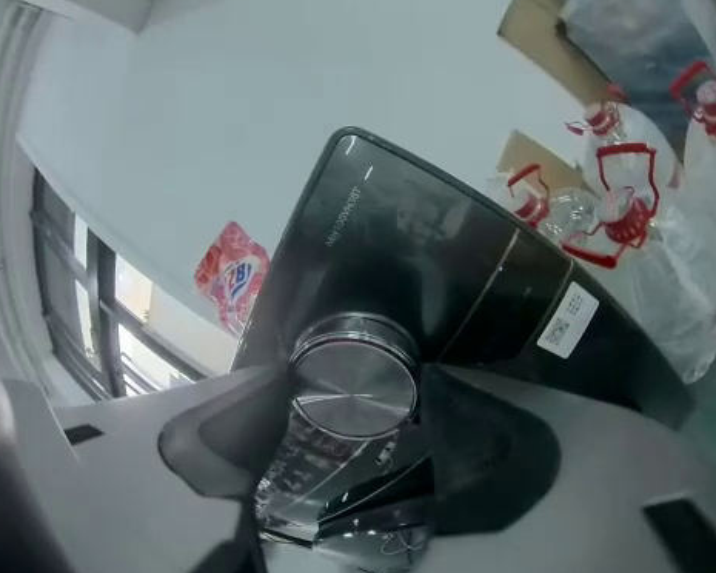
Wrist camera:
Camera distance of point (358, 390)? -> 4.3 inches
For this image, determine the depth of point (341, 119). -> 28.5 inches
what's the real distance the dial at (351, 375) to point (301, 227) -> 2.8 inches
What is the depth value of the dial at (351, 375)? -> 4.2 inches
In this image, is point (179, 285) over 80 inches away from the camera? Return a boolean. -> false
